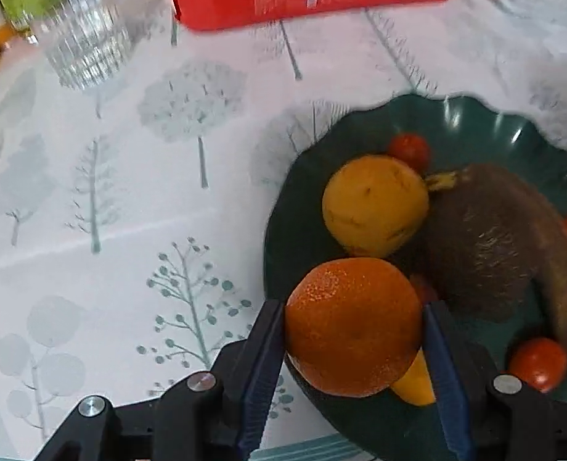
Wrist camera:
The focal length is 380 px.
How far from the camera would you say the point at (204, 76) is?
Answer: 284 mm, roughly.
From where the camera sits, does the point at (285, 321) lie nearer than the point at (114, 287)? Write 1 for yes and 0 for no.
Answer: 1
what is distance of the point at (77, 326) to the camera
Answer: Approximately 209 mm.
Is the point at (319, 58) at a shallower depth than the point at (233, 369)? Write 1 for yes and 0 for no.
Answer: 0
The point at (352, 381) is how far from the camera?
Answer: Depth: 110 mm.
